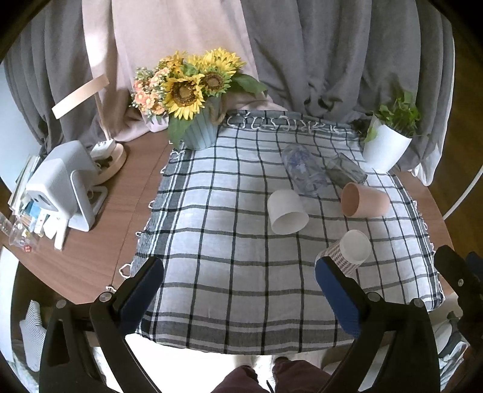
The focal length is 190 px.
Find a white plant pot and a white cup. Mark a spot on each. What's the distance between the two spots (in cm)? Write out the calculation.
White plant pot: pixel (385, 150), depth ≈ 39.1 cm
White cup: pixel (287, 214), depth ≈ 30.0 cm
Gap in the image plane ≈ 37.6 cm
Depth gap = 39.1 − 30.0 = 9.1 cm
Total distance = √(gap in the image plane² + depth gap²) = √(37.6² + 9.1²) = 38.7 cm
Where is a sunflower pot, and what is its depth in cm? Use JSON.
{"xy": [200, 135], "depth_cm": 46.3}
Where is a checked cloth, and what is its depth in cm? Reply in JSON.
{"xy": [240, 288], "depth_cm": 28.4}
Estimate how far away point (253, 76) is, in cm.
45.6
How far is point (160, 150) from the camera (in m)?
0.524
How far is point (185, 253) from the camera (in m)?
0.322
